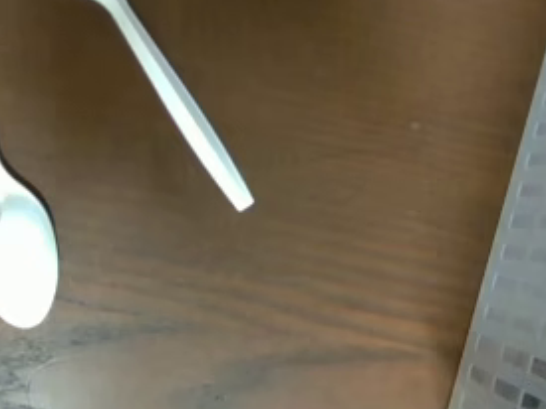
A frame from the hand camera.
Is point (26, 173) nearer the camera than point (415, 261) is? Reply YES or NO. -> YES
Any idea how far point (415, 261) is from point (207, 32) in m? -> around 0.135 m
Is point (179, 336) at less than 0.64 m from the camera? Reply YES or NO. -> YES
Tell me the distance from the camera to point (515, 269). Give it in m. -> around 0.278 m
Estimate how far point (38, 34) lies from point (179, 336) in the physical scene. Give it in m. -> around 0.138 m
